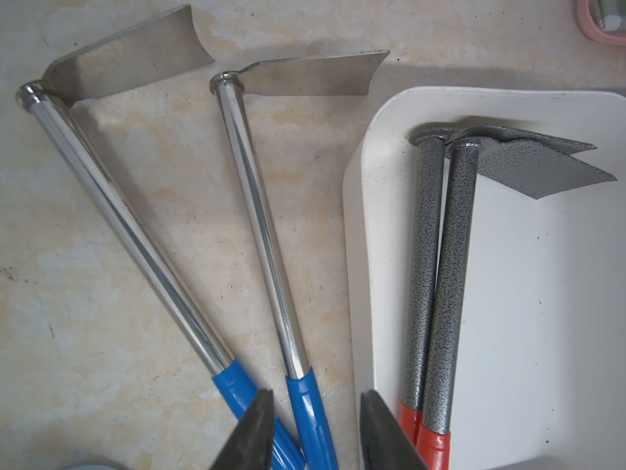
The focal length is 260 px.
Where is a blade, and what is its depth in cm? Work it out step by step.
Position in the image: (153, 51)
Endpoints: (53, 89), (196, 34)
Size in pixels = sqrt((196 - 53)^2 + (89 - 34)^2) = 153 px
Physical size ≈ 11.0 cm
Depth = focal length * physical size / size in pixels = 260 * 11.0 / 153 = 18.7 cm
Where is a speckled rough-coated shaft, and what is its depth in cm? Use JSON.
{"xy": [463, 149], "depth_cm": 22.5}
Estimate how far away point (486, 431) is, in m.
0.270
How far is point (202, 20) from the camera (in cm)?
22.6
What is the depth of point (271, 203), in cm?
24.0
